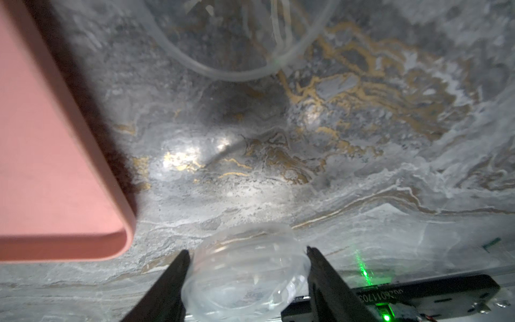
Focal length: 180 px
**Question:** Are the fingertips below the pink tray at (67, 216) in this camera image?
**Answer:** yes

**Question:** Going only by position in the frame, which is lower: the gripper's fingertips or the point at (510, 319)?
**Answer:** the point at (510, 319)

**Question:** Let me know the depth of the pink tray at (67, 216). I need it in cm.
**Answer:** 11.3 cm

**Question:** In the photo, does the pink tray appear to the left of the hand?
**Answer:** yes

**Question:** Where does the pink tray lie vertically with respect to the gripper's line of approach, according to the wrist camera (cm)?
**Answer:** up 0.7 cm

